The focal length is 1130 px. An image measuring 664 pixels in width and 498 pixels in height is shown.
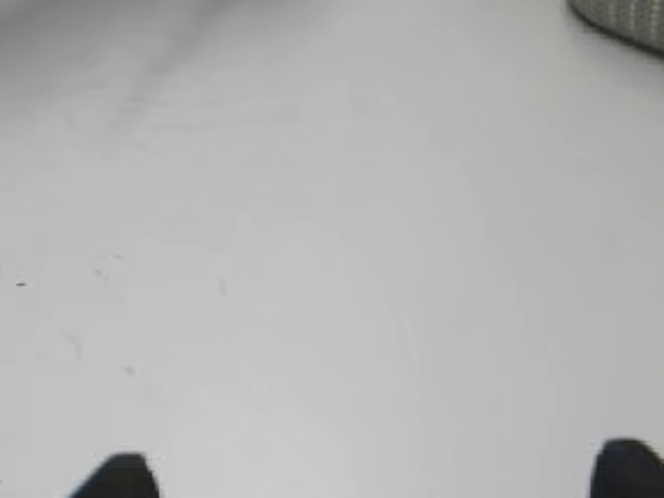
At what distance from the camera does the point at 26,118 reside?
0.49 m

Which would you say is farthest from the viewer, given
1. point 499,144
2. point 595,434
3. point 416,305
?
point 499,144

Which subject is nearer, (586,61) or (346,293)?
(346,293)

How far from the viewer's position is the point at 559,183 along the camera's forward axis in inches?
18.01

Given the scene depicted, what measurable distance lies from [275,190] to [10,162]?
0.360 ft

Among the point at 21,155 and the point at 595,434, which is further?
the point at 21,155

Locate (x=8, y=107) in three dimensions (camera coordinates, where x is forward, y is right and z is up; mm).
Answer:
(495, -138, 60)

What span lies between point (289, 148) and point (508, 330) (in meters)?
0.13

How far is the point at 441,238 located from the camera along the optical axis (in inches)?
17.29

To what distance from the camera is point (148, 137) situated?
48.2cm

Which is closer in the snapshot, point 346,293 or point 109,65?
point 346,293

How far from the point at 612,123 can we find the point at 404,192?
98 mm

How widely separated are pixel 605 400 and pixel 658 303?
50 millimetres

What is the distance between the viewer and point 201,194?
0.46 meters

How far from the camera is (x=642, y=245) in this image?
0.43 meters

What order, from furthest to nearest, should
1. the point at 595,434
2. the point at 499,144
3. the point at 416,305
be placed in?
the point at 499,144 → the point at 416,305 → the point at 595,434

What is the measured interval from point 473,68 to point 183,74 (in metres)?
0.13

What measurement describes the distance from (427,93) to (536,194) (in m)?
0.07

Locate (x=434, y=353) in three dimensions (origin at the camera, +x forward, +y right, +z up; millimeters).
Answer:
(402, 37, -38)

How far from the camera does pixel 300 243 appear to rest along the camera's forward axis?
43.9 centimetres

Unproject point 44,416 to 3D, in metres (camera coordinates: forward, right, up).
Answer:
(0.392, -0.098, -0.057)

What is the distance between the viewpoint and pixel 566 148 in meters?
0.47

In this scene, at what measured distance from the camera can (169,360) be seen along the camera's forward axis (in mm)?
405
